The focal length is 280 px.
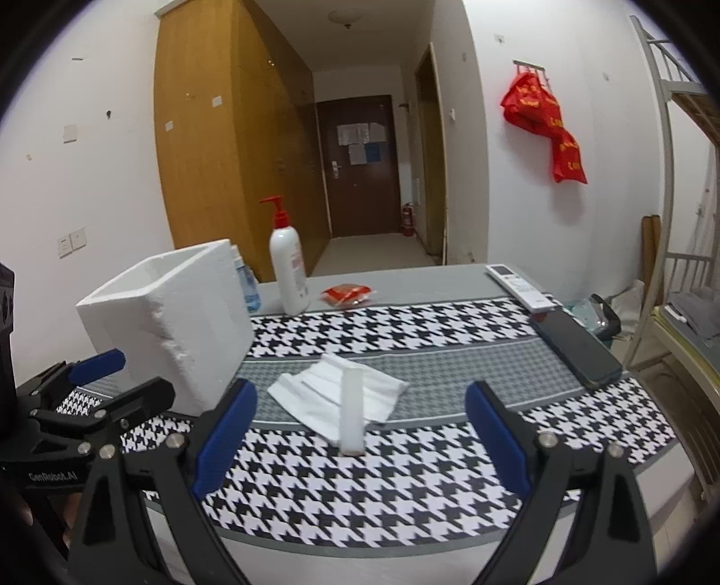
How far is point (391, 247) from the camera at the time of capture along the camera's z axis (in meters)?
3.273

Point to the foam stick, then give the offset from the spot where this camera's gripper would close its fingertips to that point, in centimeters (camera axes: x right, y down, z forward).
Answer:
(352, 410), offset (-1.0, 6.7, 13.2)

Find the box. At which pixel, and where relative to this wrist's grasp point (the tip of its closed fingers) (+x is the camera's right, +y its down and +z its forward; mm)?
[166,324], offset (-183, -19, 83)

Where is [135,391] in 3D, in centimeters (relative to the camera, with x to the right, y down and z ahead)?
(-11.3, 4.3, 9.8)

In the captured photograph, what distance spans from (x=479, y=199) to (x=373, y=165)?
2.579m

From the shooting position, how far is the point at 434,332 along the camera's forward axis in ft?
1.242

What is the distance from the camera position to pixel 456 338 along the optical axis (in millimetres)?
359

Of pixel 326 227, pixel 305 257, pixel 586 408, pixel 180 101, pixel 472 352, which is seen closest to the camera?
pixel 586 408

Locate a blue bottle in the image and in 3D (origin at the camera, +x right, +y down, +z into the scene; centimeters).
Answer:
(249, 288), at (-20.8, -3.3, 48.4)

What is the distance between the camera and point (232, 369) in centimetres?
32.6

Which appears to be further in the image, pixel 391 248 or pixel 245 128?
pixel 391 248

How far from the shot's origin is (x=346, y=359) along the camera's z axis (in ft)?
1.141

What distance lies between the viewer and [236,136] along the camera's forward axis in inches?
46.15

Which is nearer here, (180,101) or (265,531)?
(265,531)

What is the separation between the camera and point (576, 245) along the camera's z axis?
1.230m

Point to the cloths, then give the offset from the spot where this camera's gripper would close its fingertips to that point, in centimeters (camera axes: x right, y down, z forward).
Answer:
[315,395], offset (-4.9, 6.0, 15.4)

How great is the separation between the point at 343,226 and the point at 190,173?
2764mm

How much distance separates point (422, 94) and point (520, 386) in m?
2.866

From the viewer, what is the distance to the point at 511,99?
85.4 cm

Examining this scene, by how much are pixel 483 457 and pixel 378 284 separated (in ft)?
1.275

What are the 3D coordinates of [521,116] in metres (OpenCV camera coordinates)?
(0.750, -0.881, 0.891)
